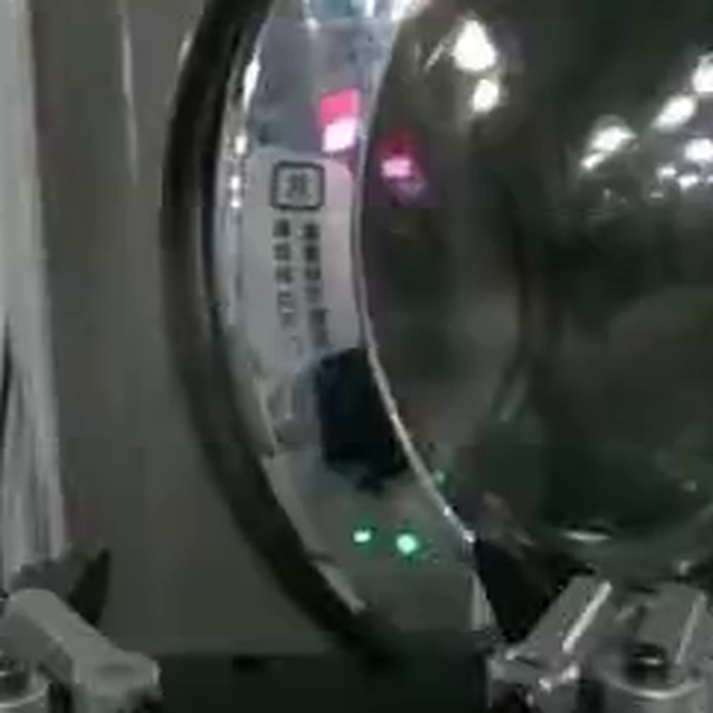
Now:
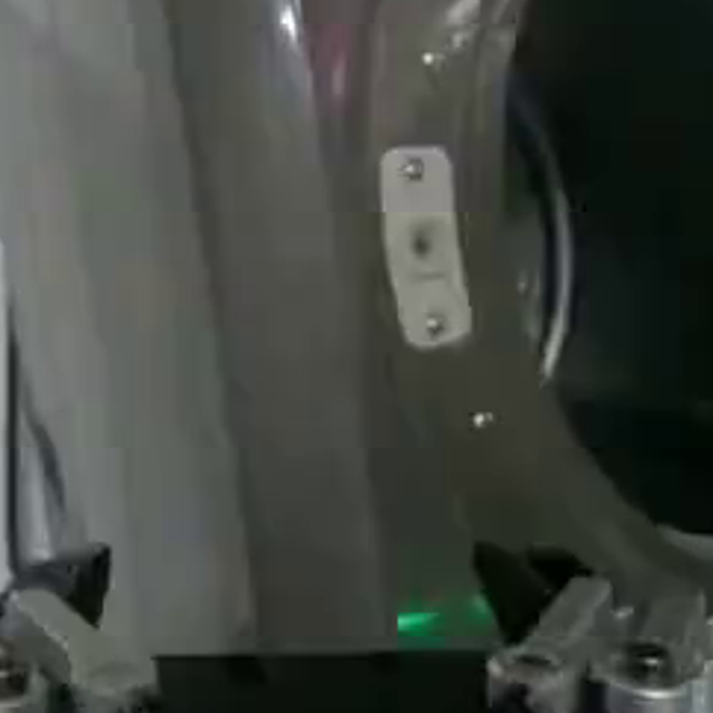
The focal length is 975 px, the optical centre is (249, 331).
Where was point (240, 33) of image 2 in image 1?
[84, 90]
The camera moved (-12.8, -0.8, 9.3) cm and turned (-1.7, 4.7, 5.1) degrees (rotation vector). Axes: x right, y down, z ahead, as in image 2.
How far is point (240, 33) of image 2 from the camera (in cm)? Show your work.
Same point in image 1: (84, 90)
Lens distortion: small
Corrected for the turn = (84, 90) rotated by (1.7, -4.7, -5.1) degrees = (-24, 74)
Shift in x = -24 − 240 = -264 px
Pixels from centre = -24 − 249 = -273 px
Depth = (focal length × move right − pixels from centre × move ahead) ÷ shift = (975 × (-12.8) − (-273) × 9.3) ÷ (-264) = (-12480 − (-2538.9)) ÷ (-264) = -9941.1 ÷ (-264) = 37.7 cm
